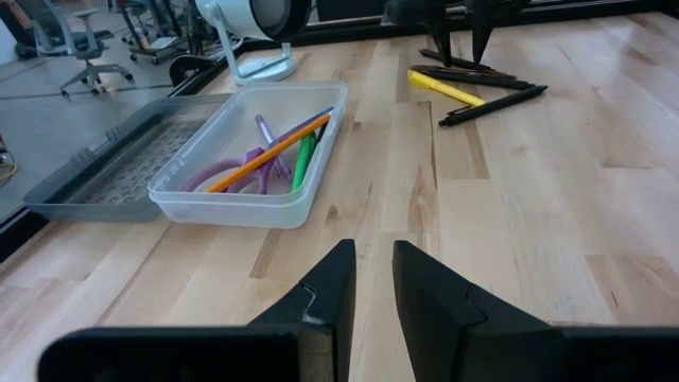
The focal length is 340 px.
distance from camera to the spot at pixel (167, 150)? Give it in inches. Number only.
15.6
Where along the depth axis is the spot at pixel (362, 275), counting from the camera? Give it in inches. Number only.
9.0
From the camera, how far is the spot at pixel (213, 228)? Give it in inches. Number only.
11.3
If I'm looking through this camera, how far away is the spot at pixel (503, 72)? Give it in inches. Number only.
17.1
